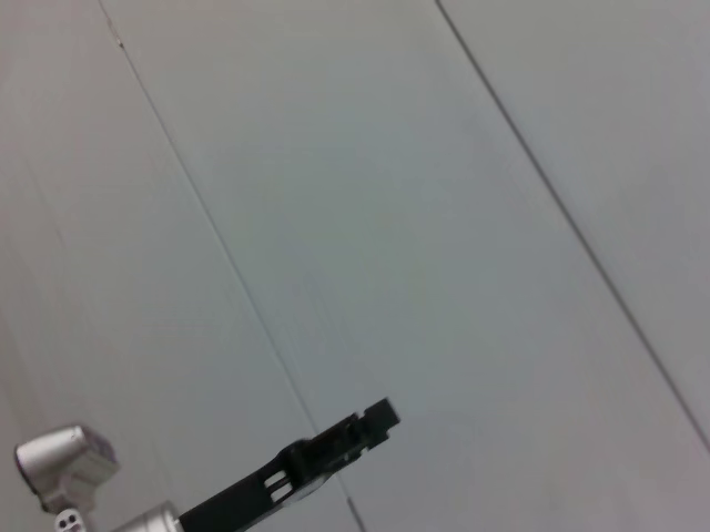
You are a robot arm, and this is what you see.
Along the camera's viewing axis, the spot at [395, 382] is 582 mm out.
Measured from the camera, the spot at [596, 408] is 503 mm away.
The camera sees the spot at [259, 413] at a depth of 650 mm.
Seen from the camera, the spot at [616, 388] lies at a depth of 495 mm.
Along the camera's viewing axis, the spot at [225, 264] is 657 mm out.
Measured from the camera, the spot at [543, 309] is 514 mm away.
